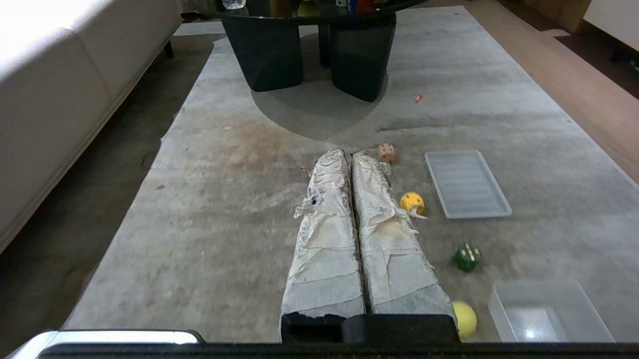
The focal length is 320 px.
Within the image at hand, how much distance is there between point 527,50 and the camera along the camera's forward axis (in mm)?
1579

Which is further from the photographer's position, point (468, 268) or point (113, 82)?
point (113, 82)

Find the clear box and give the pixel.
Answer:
[546,312]

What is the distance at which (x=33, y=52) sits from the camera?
2.675 feet

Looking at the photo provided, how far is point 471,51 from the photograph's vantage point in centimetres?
158.5

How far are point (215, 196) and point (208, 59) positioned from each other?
3.307ft

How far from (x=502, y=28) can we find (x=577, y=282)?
153.9 cm

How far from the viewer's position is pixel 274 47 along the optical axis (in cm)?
127.1

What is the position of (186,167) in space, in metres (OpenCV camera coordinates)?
(-0.464, -0.046, 1.108)

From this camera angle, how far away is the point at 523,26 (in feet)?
5.84

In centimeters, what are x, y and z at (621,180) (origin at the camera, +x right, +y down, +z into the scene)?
(87.3, -0.2, 94.1)

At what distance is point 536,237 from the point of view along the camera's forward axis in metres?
0.82

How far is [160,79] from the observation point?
1.56m

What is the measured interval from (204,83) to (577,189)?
1.49 metres

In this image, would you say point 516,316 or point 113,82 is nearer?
point 516,316

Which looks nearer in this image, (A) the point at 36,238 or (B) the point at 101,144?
(A) the point at 36,238

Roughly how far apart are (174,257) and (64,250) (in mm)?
332

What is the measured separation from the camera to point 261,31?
1210 millimetres
